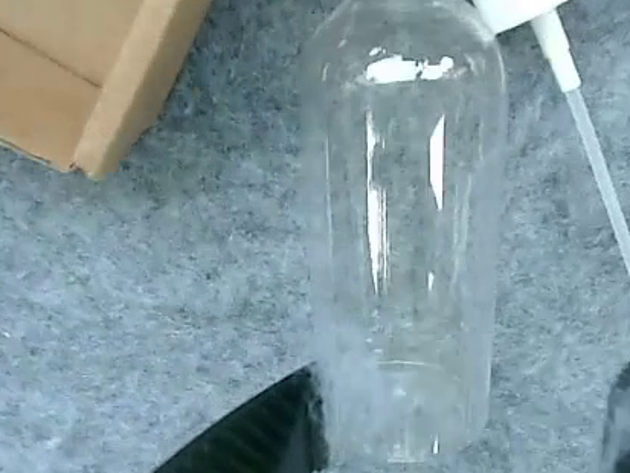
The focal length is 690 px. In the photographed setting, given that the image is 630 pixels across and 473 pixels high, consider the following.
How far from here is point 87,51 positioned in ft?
0.528

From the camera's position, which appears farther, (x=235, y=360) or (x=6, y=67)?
(x=235, y=360)

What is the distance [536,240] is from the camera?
16.7cm

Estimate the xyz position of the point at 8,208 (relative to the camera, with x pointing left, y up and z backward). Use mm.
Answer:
(77, 7, -179)

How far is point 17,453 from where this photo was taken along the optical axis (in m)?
0.213

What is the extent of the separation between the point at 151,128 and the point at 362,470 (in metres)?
0.114

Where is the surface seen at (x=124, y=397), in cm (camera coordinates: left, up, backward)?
(5.5, -4.7, -19.9)

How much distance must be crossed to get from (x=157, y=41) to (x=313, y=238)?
0.226 feet

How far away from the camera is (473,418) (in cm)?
19.0

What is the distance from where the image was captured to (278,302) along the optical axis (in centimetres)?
18.2

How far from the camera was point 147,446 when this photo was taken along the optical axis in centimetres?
20.6

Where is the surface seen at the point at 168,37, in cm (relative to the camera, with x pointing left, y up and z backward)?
(2.5, 3.5, -12.4)

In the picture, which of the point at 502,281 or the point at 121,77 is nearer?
the point at 121,77

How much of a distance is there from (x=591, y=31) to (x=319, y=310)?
9.2 cm

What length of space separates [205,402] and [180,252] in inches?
1.85

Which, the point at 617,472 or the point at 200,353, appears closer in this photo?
the point at 617,472

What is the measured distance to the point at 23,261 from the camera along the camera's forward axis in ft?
0.607

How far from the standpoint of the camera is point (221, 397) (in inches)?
7.72

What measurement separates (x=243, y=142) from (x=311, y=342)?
5.7cm

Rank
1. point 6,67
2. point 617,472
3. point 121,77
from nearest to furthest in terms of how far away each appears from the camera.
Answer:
point 617,472
point 121,77
point 6,67

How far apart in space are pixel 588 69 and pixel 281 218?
0.257ft

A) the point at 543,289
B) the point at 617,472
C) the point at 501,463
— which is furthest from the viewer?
the point at 501,463

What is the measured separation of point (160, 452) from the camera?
20.7 cm
